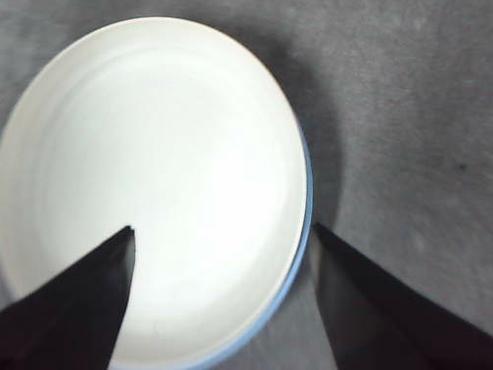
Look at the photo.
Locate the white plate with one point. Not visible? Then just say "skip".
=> [155, 165]
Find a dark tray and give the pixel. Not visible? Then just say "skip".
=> skip
